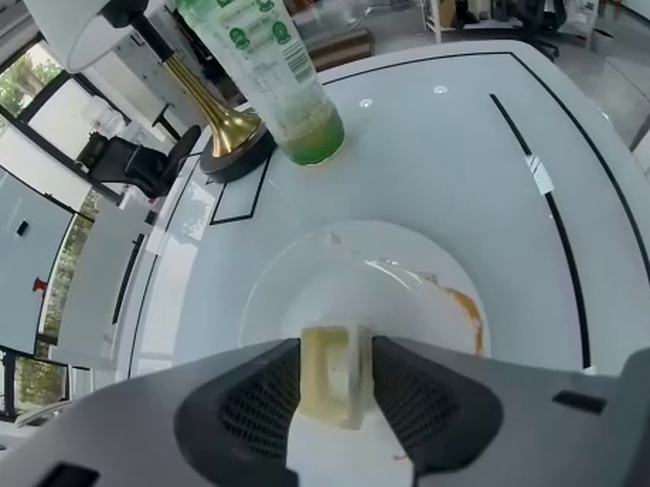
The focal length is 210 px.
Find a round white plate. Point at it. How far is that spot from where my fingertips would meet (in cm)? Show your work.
Where the fingertips would meet: pixel (348, 334), depth ≈ 11.0 cm
Round white plate: pixel (373, 273), depth ≈ 13.0 cm
Ahead = object depth - fingertip depth = 13.0 - 11.0 = 2.0 cm
Right of the fingertips ≈ 1.6 cm
Down from the fingertips ≈ -3.0 cm
Total distance = sqrt(ahead^2 + right^2 + down^2) = sqrt(2.0^2 + 1.6^2 + (-3.0)^2) = 3.9 cm
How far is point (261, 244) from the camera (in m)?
0.184
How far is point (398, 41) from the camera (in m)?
1.950
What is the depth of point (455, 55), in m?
0.210
